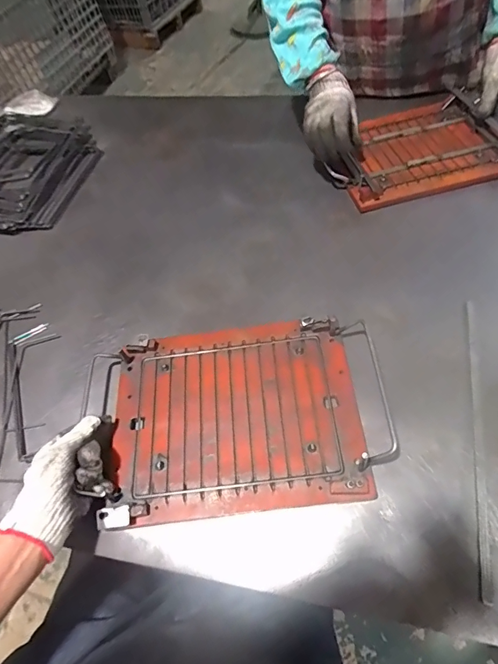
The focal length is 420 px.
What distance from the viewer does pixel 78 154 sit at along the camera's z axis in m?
0.89

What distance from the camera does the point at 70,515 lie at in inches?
17.07

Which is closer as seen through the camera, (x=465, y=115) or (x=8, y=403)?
(x=8, y=403)

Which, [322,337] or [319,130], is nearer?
[322,337]

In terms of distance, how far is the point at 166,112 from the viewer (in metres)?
1.04

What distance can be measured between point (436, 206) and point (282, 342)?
1.222ft

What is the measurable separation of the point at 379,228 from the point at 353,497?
0.43 metres

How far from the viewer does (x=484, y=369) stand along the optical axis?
0.51 meters

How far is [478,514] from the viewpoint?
1.407 ft

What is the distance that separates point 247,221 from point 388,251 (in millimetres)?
237

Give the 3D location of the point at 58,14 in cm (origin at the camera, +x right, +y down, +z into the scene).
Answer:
(-86.8, -145.2, 193.9)

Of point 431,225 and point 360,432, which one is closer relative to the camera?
point 360,432

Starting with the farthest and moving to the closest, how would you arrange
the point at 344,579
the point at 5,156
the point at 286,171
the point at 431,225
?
the point at 5,156 → the point at 286,171 → the point at 431,225 → the point at 344,579

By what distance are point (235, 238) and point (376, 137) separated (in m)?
0.36

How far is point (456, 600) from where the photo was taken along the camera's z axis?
1.312 ft

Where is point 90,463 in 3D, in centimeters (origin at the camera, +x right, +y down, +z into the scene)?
(-17.3, 14.4, 46.1)

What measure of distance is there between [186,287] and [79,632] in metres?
0.46

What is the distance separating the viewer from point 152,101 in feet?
3.55

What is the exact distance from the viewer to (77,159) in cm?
88.7

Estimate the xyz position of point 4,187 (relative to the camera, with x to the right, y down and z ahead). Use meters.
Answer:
(-0.482, -0.286, 0.840)

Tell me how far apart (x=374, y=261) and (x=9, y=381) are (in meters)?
0.57

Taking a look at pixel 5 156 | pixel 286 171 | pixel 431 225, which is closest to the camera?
pixel 431 225

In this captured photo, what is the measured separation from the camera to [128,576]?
1.865 feet
